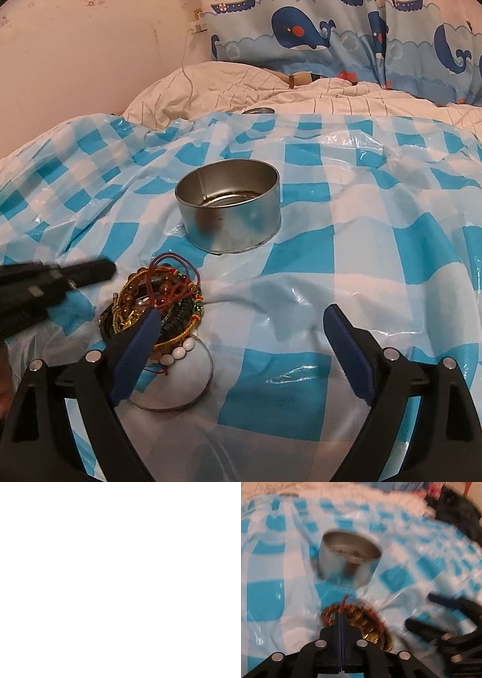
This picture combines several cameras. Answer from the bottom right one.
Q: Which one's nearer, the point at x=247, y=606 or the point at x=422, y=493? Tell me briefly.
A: The point at x=247, y=606 is nearer.
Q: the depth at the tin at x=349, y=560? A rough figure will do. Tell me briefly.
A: It's roughly 0.17 m from the lens.
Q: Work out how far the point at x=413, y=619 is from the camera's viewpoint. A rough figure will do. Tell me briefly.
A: I'd estimate 0.14 m.
